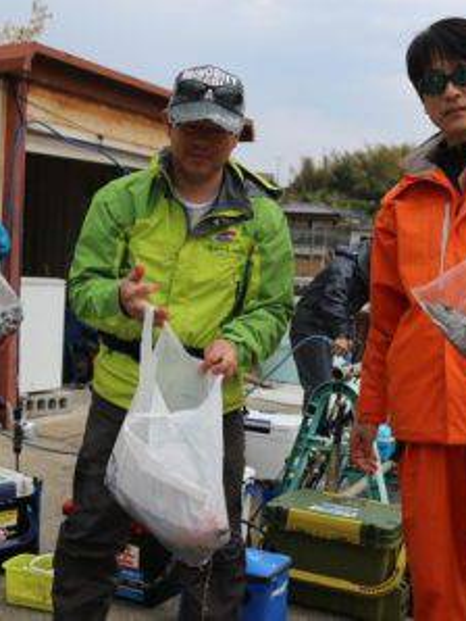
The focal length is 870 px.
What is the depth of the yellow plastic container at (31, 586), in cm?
359.8
